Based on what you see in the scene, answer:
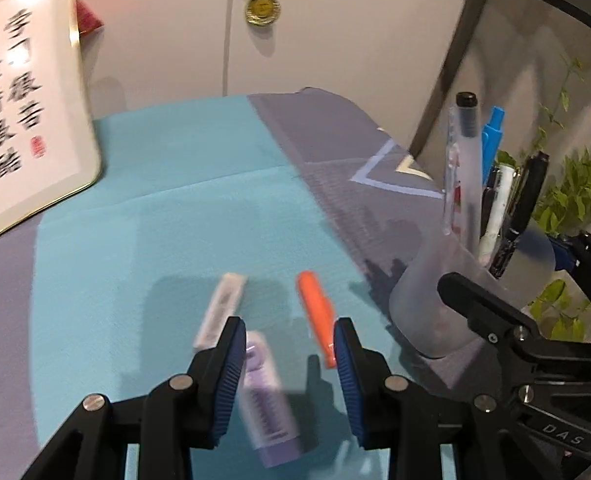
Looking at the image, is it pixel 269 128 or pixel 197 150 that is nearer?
pixel 197 150

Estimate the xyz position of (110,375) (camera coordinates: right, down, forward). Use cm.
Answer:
(-11.2, 8.0, 14.2)

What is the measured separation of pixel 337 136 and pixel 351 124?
49 mm

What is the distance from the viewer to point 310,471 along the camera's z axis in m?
0.126

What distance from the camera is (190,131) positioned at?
0.308 meters

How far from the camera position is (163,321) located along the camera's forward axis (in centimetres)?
17.2

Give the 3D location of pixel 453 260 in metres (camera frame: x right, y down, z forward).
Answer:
(0.075, 0.009, 0.129)

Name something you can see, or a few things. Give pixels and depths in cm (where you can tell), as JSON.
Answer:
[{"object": "medal", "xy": [262, 9], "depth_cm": 41.4}, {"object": "cup", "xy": [440, 303]}, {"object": "purple eraser", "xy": [269, 413], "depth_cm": 13.5}, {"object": "white eraser", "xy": [220, 310], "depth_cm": 17.3}, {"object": "orange highlighter", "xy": [316, 315], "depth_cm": 18.4}]

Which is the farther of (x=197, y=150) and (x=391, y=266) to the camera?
(x=197, y=150)

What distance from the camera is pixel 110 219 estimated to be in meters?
0.214

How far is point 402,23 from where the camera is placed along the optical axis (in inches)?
19.94

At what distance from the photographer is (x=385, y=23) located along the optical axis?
0.502 meters

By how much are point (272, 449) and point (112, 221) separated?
205 mm

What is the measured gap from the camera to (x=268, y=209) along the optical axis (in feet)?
0.806

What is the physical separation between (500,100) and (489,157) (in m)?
0.703

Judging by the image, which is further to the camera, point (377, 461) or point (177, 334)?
point (177, 334)

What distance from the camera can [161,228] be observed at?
0.217m

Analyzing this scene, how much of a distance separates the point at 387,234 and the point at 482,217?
10.9 centimetres
